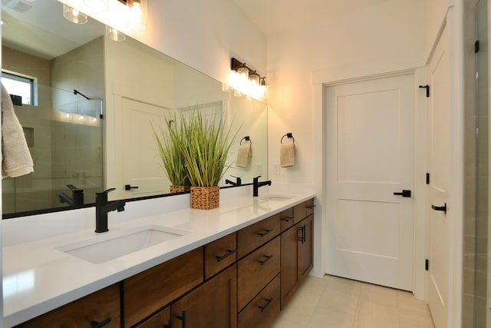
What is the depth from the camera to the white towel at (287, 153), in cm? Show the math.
Edge pixels: (287, 143), (287, 167)
Actual size parallel to the image plane ≈ 25.3 cm
Apparent size = 167 - 143 = 24 px
Focal length ≈ 250 px
Distance = focal length · actual size / apparent size = 250 · 25.3 / 24 = 263.5 cm
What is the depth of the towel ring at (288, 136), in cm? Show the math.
Edge pixels: (280, 138), (294, 138)
Actual size parallel to the image plane ≈ 15.1 cm
Apparent size = 294 - 280 = 14 px
Distance = focal length · actual size / apparent size = 250 · 15.1 / 14 = 269.6 cm
